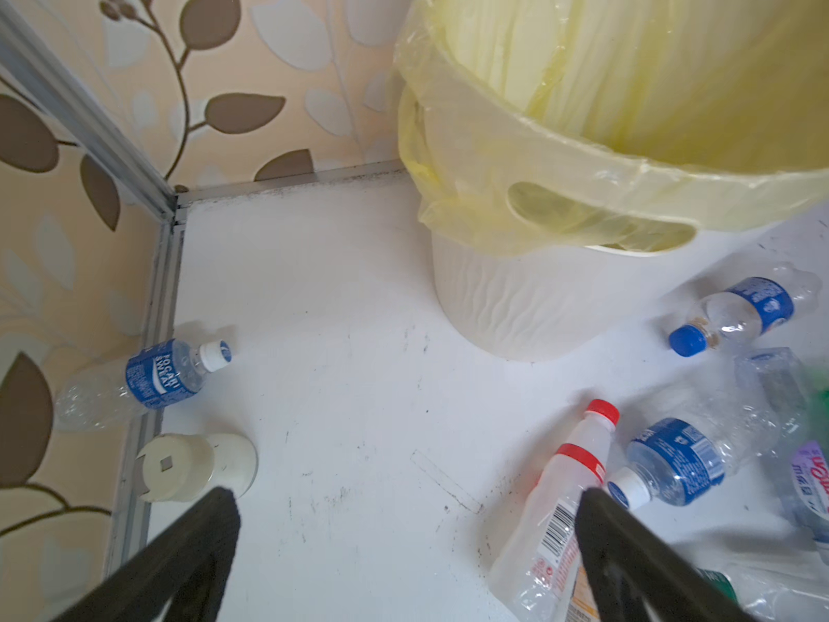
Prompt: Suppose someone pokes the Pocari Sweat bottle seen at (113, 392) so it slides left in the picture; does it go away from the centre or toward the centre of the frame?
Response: away from the centre

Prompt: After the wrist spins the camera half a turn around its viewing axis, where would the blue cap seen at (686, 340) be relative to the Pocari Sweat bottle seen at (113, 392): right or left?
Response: left

